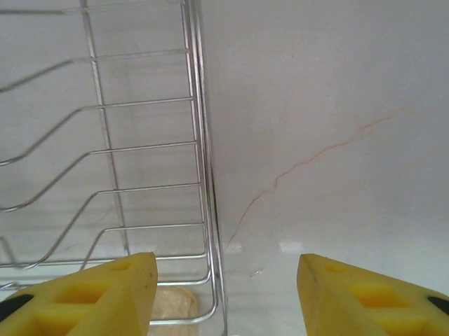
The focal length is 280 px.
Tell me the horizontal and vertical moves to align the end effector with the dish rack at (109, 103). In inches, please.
left: 3.5 inches, then up: 0.9 inches
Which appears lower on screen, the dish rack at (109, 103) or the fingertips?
the fingertips
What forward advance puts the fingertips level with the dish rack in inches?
5.5 inches
